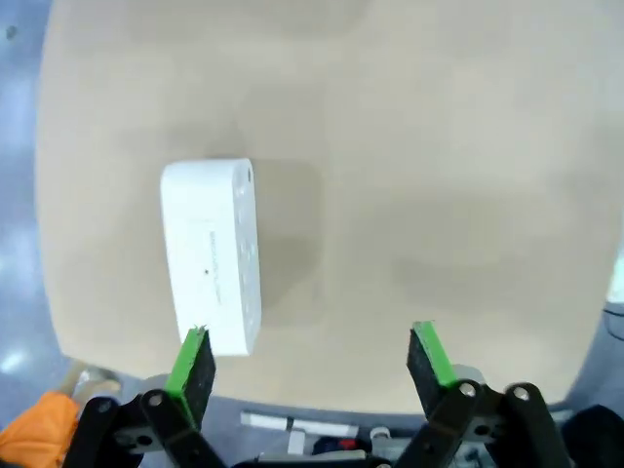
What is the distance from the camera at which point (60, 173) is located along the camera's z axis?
10.69 inches

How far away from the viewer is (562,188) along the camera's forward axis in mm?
252

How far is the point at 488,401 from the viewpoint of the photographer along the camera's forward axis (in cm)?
9.1

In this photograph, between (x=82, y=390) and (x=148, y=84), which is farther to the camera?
(x=82, y=390)

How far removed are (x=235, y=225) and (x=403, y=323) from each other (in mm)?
166

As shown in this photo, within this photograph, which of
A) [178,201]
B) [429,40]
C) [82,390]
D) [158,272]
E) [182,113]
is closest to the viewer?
[178,201]

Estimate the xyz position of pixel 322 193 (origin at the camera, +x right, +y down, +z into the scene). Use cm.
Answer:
(0.8, -3.4, 26.5)

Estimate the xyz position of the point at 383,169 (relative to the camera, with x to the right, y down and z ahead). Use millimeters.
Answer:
(54, -53, 258)

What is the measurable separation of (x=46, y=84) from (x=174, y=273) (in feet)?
0.808

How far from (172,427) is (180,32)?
0.278 m

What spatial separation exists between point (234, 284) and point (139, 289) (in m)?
0.136

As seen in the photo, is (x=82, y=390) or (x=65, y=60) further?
(x=82, y=390)

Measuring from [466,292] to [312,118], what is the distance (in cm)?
18.8

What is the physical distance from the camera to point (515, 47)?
226 millimetres

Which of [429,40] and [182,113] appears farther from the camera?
[182,113]

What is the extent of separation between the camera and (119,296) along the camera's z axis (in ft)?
0.973

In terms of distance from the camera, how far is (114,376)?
4.453ft

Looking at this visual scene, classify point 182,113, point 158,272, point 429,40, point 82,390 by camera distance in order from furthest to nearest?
point 82,390 → point 158,272 → point 182,113 → point 429,40

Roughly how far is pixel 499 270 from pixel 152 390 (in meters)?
0.275

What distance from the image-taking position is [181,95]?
25.2 centimetres

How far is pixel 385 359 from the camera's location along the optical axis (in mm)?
296

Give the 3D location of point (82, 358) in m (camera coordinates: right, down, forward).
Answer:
(-0.255, 0.132, 0.320)

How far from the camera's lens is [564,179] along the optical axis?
25.0cm
